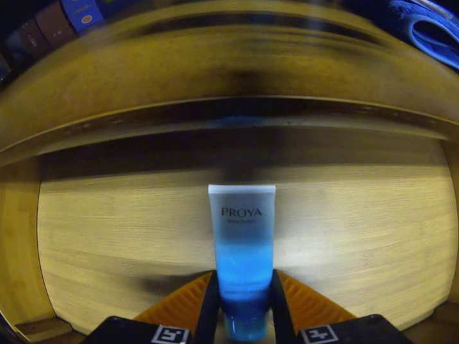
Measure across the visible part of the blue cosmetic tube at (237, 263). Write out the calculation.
Actual size ≈ 3.6 cm
Opposite edges: (216, 263), (273, 263)
Size in pixels = 273 - 216 = 57 px
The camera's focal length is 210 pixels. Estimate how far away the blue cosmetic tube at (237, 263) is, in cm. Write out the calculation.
Depth = focal length * actual size / size in pixels = 210 * 3.6 / 57 = 13.3 cm
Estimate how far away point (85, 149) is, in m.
0.183
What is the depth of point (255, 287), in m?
0.123
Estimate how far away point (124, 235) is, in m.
0.167
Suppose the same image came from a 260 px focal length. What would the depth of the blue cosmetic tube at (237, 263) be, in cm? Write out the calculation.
Depth = focal length * actual size / size in pixels = 260 * 3.6 / 57 = 16.4 cm
